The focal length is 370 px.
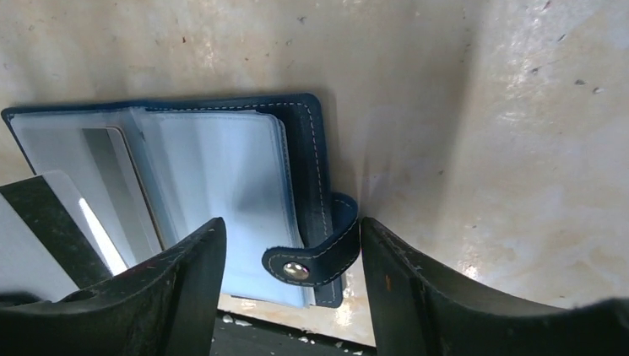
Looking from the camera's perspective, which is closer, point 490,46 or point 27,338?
point 27,338

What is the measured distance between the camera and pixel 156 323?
0.239 ft

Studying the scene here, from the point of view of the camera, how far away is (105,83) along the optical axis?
0.496 feet

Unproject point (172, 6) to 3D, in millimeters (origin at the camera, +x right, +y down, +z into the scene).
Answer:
(-51, -61, 127)

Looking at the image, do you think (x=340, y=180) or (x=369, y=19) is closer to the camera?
(x=369, y=19)

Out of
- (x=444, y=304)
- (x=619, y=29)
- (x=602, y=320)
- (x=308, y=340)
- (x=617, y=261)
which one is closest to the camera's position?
(x=602, y=320)

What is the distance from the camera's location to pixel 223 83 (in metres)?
0.137

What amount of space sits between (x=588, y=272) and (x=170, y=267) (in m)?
0.146

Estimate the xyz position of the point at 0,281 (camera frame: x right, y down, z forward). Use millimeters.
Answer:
(-105, 35, 118)

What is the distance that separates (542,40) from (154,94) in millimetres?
138

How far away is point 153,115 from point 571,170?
154 millimetres

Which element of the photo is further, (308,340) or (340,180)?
(308,340)

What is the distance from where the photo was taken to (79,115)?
6.18 inches

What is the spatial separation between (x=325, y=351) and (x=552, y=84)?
0.544 ft

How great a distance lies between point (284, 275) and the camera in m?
0.135

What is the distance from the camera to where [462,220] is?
0.140 metres

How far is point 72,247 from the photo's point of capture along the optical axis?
0.403ft

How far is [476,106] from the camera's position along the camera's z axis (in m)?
0.118

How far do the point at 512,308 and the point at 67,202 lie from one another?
12.9 cm

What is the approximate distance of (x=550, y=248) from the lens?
137 millimetres

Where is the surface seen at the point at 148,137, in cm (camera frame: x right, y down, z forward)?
(-7.1, -1.7, 15.2)

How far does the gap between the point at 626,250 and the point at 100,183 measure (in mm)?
217

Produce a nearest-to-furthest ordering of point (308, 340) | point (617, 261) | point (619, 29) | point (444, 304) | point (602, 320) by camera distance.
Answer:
point (602, 320)
point (444, 304)
point (619, 29)
point (617, 261)
point (308, 340)
